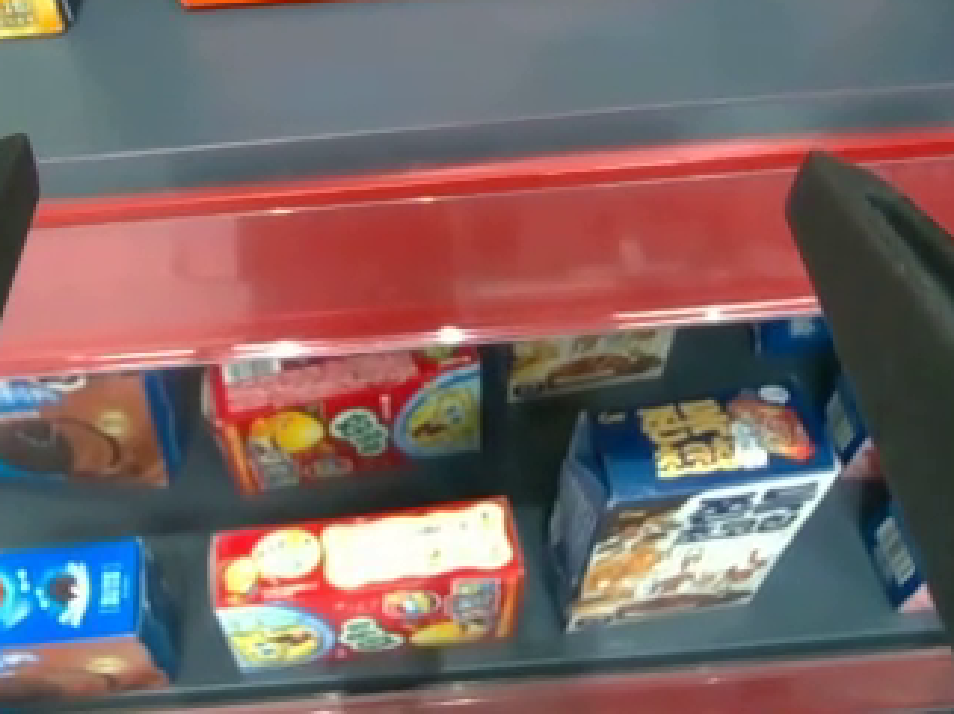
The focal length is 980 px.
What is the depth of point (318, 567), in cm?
44.3
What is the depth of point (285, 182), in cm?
19.4
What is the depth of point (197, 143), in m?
0.20
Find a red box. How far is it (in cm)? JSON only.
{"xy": [339, 591], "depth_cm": 43.6}
